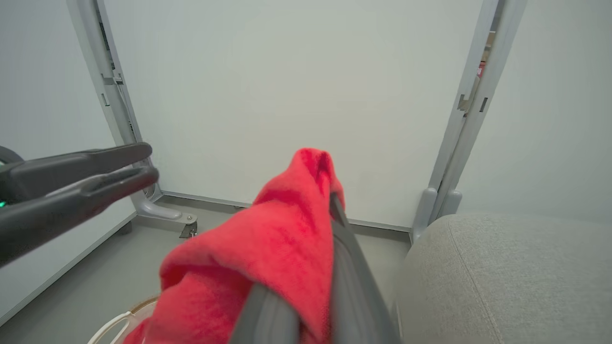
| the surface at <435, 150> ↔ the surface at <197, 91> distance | 692 millimetres |
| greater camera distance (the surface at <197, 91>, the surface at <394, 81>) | The surface at <197, 91> |
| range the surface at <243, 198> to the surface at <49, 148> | 515 millimetres |
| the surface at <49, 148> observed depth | 518 millimetres |
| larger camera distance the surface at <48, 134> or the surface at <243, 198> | The surface at <243, 198> |
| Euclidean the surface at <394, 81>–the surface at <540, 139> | 389 millimetres |
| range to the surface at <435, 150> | 626 millimetres |
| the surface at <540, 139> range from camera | 555 millimetres |
